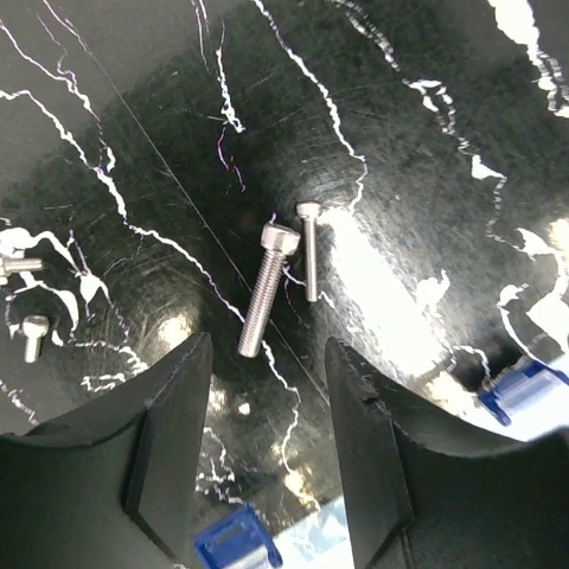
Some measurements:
Q: Which direction, right or left, would the long silvery screw located at (308,210) need to go to end up on the other side of the small blue scrap located at (524,385) as seen by the camera?
1: right
2: left
A: 1
Q: If the small blue scrap located at (524,385) were slid straight up to the top edge of the photo, would it still be in the left half?
1: yes
2: no
A: 2
Q: In a y-up frame laid over the photo, is the y component of the offset vector from the small blue scrap located at (524,385) toward the long silvery screw located at (308,210) positive or negative?
1: positive
2: negative
A: 1
